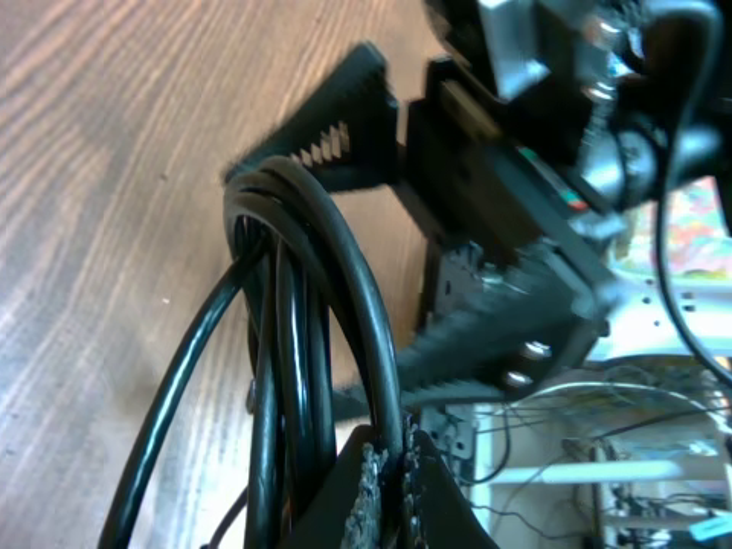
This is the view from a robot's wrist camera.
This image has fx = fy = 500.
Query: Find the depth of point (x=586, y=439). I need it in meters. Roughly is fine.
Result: 1.87 meters.
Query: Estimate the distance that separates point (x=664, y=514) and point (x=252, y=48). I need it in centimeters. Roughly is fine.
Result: 228 centimeters.
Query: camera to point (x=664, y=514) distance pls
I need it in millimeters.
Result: 1905 millimeters.
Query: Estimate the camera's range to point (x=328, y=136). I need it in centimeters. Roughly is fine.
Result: 20 centimeters.
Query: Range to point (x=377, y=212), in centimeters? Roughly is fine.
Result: 50 centimeters.
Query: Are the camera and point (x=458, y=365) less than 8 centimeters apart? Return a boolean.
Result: False
